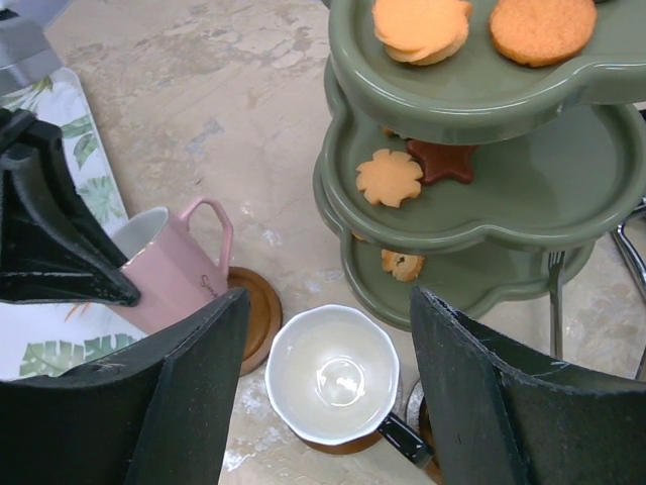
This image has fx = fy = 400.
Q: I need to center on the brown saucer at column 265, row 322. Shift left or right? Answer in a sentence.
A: To line up with the brown saucer at column 265, row 322, the gripper must shift left.
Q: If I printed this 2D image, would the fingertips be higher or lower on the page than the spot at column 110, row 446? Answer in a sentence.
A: The fingertips are higher in the 2D image.
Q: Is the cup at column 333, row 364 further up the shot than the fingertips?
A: No.
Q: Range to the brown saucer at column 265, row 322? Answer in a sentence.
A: The camera depth at the brown saucer at column 265, row 322 is 37.6 cm.
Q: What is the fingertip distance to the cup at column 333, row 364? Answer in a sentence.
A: The cup at column 333, row 364 is located 13.0 cm from the end effector's fingertips.
